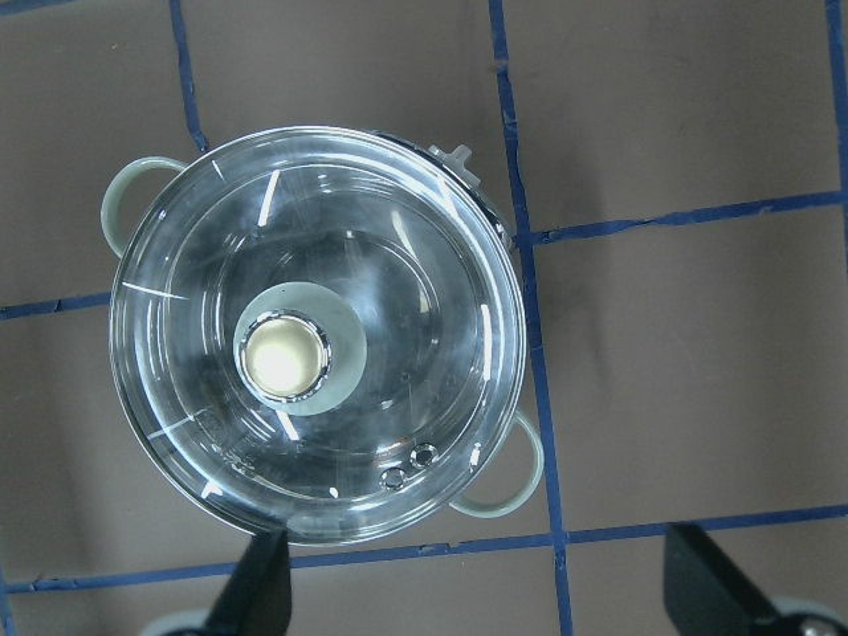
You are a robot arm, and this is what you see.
how wide would u say the lid at (x=399, y=265) is
Answer: 242mm
Depth of the lid at (x=399, y=265) from the viewer?
Answer: 366mm
